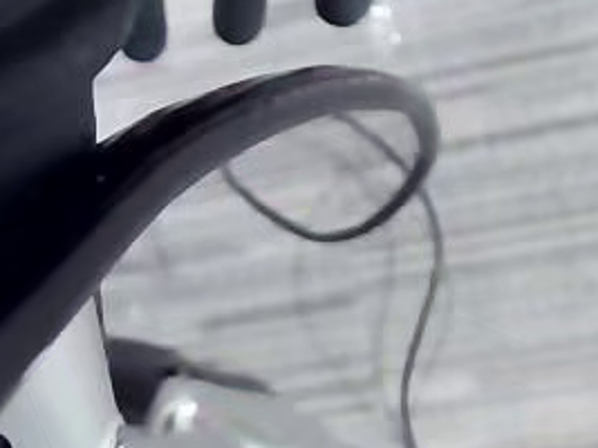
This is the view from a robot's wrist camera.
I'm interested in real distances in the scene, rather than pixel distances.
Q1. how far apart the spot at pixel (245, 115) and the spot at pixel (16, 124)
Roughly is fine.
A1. 5 cm.

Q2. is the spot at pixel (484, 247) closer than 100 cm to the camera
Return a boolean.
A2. True

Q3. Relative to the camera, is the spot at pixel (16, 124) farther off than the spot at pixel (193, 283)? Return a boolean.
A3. False

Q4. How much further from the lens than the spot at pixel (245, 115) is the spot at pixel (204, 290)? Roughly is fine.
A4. 49 cm.

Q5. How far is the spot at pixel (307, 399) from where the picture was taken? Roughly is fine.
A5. 58 cm.

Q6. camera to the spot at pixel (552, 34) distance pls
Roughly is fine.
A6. 61 cm.

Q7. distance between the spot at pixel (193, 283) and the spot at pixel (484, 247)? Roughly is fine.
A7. 25 cm.

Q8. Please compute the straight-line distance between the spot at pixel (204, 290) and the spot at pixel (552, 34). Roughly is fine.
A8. 38 cm.

